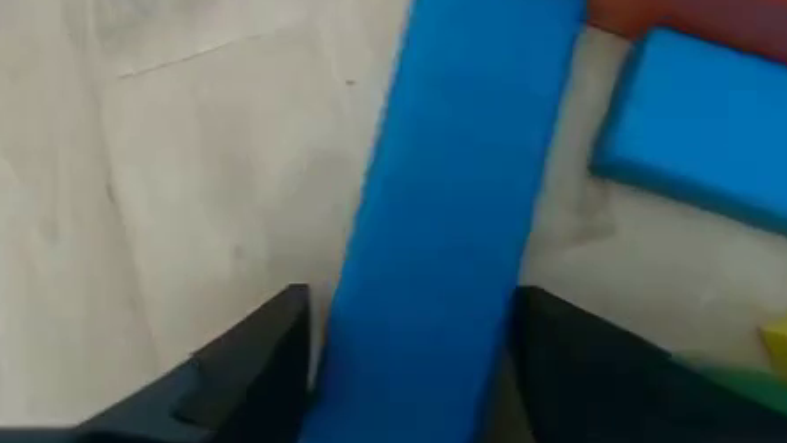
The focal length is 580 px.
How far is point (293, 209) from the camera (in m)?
0.111
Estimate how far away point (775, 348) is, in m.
0.098
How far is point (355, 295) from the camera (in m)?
0.093
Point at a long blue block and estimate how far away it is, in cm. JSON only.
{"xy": [444, 217], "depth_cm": 9.3}
